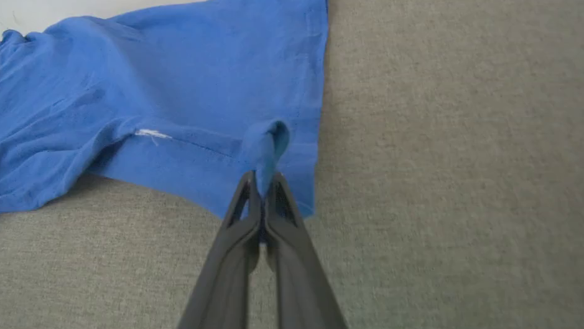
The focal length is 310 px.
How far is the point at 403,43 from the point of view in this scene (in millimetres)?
220

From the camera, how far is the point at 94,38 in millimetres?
258

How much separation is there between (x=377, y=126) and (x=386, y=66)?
0.167 feet

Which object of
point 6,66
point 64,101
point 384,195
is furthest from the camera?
point 6,66

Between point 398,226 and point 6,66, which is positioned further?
point 6,66

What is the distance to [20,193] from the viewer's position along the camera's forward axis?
0.20 metres

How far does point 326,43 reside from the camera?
0.762 ft

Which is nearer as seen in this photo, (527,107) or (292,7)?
(527,107)

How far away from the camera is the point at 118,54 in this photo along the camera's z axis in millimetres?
233

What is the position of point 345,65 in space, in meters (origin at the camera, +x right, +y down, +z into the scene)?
(0.038, -0.070, 0.217)

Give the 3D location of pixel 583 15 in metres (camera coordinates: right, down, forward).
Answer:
(0.196, -0.099, 0.206)

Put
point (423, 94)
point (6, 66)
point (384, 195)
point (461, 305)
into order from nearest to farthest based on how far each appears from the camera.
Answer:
point (461, 305) → point (384, 195) → point (423, 94) → point (6, 66)

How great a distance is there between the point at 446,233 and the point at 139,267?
16.4 cm

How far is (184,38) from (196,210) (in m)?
0.17

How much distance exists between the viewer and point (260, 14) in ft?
0.82

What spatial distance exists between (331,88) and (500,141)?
0.330 ft

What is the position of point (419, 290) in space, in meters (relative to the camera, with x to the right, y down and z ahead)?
(0.057, 0.056, 0.146)

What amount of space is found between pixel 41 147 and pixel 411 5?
312mm

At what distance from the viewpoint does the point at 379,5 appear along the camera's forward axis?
0.815ft

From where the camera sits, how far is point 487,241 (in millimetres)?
151

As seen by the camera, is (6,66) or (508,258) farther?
(6,66)

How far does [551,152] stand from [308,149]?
0.406 ft

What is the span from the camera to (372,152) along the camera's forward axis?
180 mm
